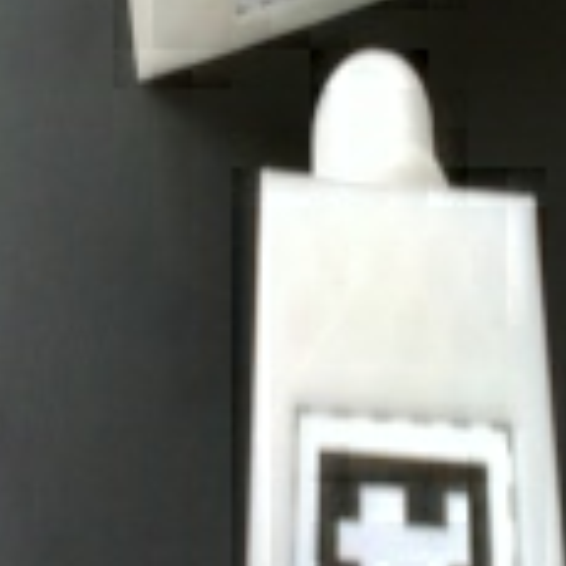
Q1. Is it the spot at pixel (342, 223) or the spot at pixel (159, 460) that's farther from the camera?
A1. spot at pixel (159, 460)

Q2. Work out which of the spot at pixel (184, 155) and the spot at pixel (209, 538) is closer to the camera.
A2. spot at pixel (209, 538)

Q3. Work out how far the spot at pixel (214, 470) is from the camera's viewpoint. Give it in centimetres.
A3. 12.3

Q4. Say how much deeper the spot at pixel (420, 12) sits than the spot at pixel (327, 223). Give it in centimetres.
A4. 6.3

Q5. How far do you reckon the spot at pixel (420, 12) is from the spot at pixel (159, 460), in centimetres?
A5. 7.2

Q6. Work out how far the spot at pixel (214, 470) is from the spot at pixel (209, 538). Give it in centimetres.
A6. 0.6

